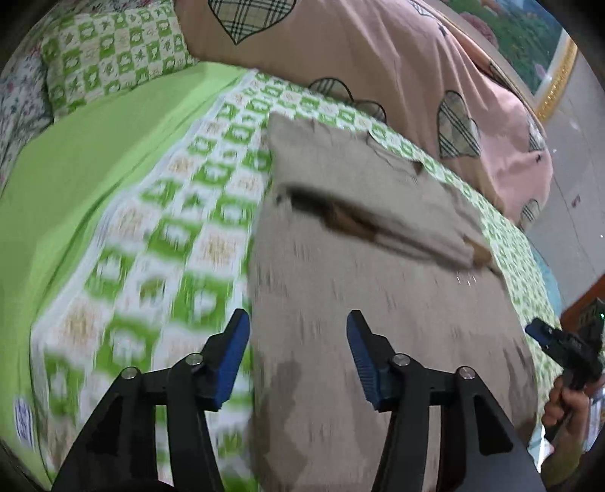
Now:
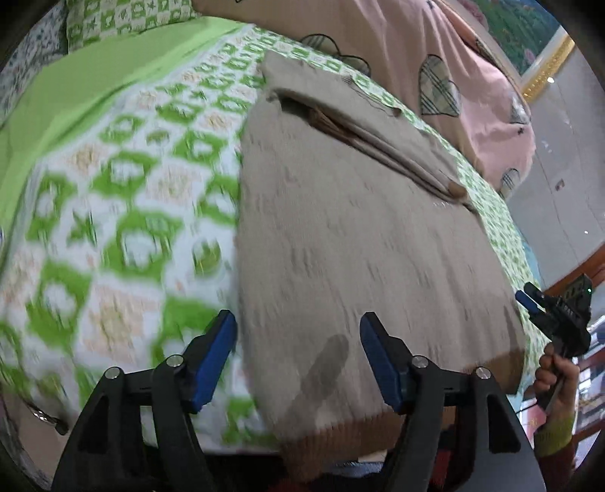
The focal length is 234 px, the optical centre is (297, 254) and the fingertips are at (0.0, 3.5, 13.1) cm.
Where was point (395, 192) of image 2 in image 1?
[418, 292]
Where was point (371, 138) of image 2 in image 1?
[395, 230]
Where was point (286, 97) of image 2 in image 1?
[297, 193]
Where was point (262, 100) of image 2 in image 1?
[269, 201]
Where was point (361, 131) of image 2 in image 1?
[384, 223]
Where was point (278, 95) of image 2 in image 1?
[288, 190]
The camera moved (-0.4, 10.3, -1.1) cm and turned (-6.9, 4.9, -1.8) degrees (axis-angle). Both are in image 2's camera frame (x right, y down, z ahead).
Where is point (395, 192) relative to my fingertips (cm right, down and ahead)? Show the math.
In image 1: (418, 292)
Lens distortion: too large to triangulate
Depth ≈ 27.3 cm
Right of the camera ≈ 12.5 cm
Down from the camera ≈ -8.0 cm
From the fingertips = (right, down, depth) - fingertips = (12.5, -8.0, 27.3) - (0.0, 3.5, 13.1) = (12.5, -11.5, 14.2) cm
If I closed now, would that point be between the fingertips? no
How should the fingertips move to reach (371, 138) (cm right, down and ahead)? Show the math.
In image 1: (395, 230)
Lens distortion: too large to triangulate
Depth ≈ 28.4 cm
Right of the camera ≈ 10.3 cm
Down from the camera ≈ -16.1 cm
From the fingertips = (right, down, depth) - fingertips = (10.3, -16.1, 28.4) - (0.0, 3.5, 13.1) = (10.3, -19.6, 15.3) cm
If I closed now, would that point be between the fingertips? no
